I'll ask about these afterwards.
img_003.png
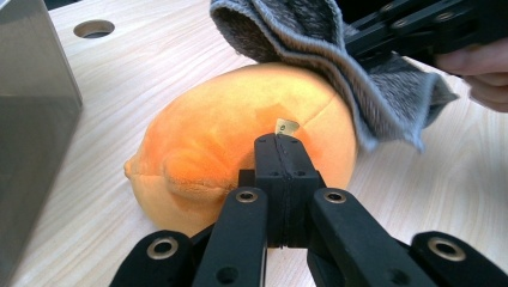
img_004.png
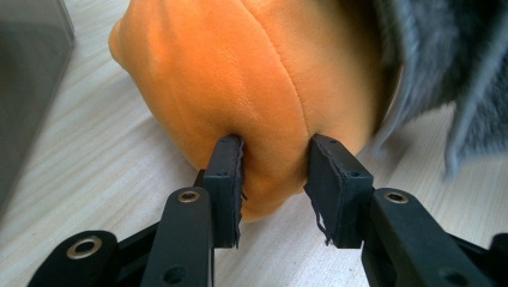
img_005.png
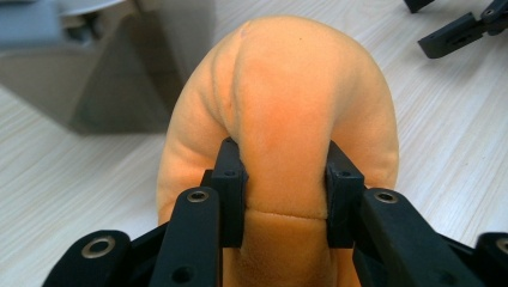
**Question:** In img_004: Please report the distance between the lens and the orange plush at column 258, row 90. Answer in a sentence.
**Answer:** The orange plush at column 258, row 90 sits about 0.086 m away.

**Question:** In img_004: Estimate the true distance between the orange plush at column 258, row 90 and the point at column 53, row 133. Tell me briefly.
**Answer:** About 0.134 m.

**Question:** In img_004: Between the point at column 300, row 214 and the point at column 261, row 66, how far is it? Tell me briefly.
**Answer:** ~0.094 m

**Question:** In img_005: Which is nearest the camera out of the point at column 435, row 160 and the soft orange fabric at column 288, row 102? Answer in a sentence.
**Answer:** Pretty sure it's the soft orange fabric at column 288, row 102.

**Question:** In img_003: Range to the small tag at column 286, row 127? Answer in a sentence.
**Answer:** That's 0.121 m.

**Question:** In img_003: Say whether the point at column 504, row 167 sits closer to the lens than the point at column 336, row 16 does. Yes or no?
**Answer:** No.

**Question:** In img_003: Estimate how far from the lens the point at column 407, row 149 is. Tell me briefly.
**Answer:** Maybe 0.260 m.

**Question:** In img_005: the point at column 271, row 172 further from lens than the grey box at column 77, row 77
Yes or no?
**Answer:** No.

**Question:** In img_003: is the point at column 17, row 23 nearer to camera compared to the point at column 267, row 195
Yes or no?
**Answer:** No.

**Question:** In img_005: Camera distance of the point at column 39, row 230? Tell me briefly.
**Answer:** Approximately 0.190 m.

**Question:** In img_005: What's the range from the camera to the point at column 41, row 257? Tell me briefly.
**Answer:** Close to 0.179 m.

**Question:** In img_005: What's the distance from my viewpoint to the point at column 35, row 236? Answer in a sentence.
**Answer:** The point at column 35, row 236 sits about 0.187 m away.

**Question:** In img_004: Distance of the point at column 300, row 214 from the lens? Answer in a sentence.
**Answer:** That's 0.147 m.

